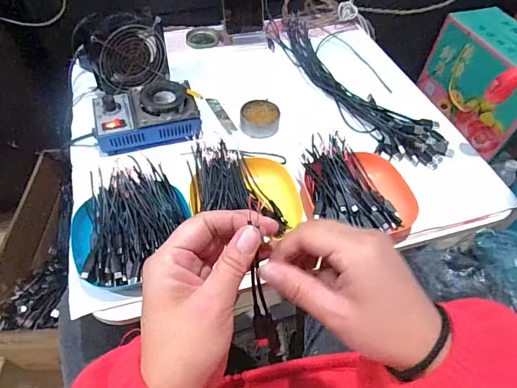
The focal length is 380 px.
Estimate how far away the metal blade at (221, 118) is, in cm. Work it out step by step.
Endpoints: (208, 98), (232, 134)
True size ~ 7.2 cm
Size in pixels = sqrt((232 - 208)**2 + (134 - 98)**2) = 43 px
Depth = focal length * true size / size in pixels = 380 * 7.2 / 43 = 63.6 cm
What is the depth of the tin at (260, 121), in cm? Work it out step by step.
Endpoints: (239, 118), (280, 118)
True size ~ 6.5 cm
Size in pixels = 280 - 239 = 41 px
Depth = focal length * true size / size in pixels = 380 * 6.5 / 41 = 60.2 cm
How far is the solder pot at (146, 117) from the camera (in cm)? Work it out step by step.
Endpoints: (94, 131), (199, 110)
True size ~ 16.3 cm
Size in pixels = sqrt((199 - 94)**2 + (131 - 110)**2) = 107 px
Depth = focal length * true size / size in pixels = 380 * 16.3 / 107 = 57.9 cm
